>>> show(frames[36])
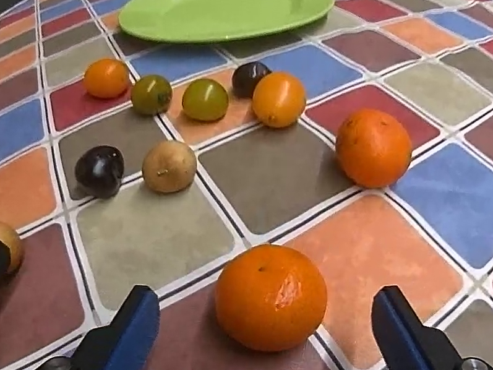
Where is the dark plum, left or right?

left

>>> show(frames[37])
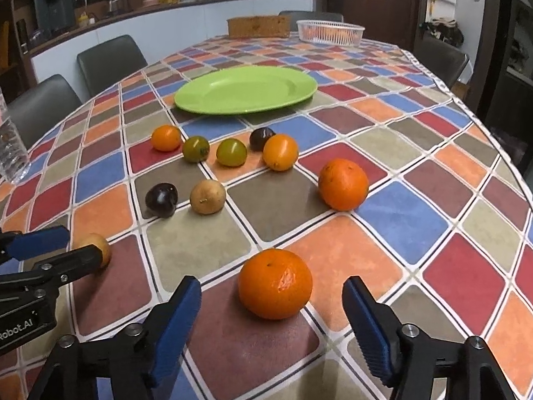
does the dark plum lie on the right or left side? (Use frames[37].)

left

